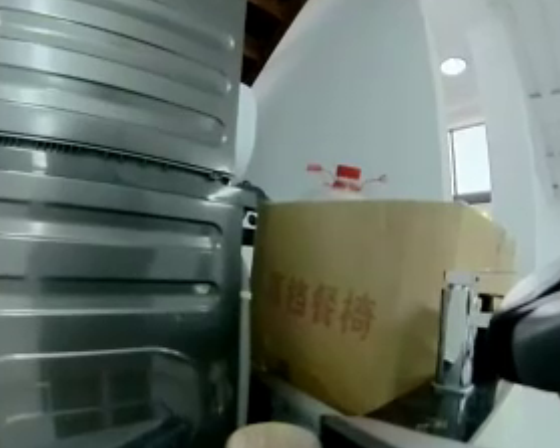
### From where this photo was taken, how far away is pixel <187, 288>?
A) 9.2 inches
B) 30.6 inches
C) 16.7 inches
C) 16.7 inches

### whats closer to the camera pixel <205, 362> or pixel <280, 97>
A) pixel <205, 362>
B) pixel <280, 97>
A) pixel <205, 362>

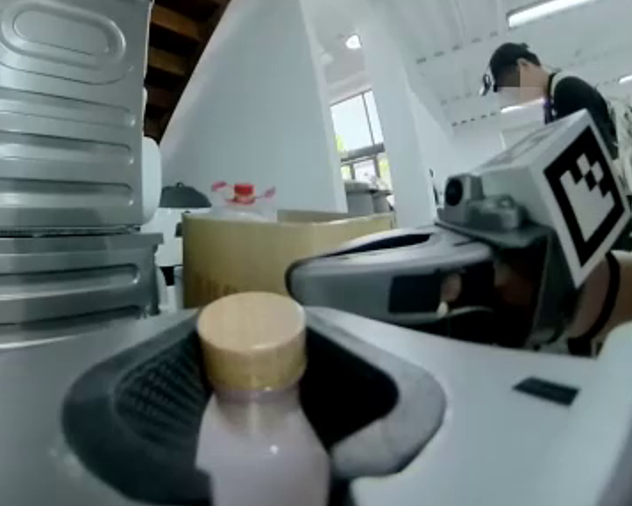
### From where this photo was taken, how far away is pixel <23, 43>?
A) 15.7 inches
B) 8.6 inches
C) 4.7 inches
B) 8.6 inches

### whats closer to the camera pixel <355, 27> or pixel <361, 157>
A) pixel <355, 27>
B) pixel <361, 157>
A) pixel <355, 27>

